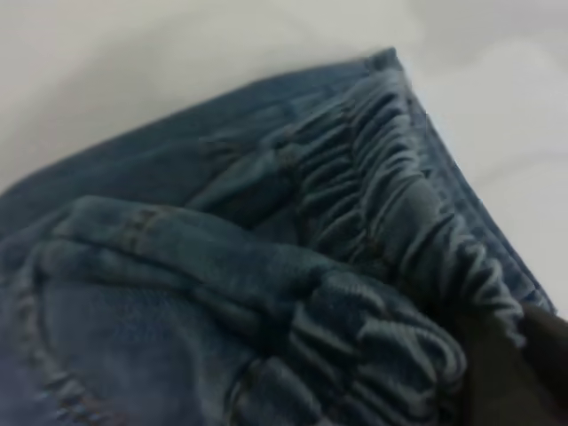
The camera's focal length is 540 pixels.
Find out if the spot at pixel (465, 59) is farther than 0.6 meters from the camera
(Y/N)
N
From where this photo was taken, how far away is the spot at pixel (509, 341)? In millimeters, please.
106 millimeters
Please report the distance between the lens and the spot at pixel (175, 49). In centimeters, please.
30.7 centimeters
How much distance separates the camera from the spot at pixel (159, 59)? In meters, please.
0.304 meters
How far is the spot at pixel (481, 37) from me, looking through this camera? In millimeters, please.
374 millimeters
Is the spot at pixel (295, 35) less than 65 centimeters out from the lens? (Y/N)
Y
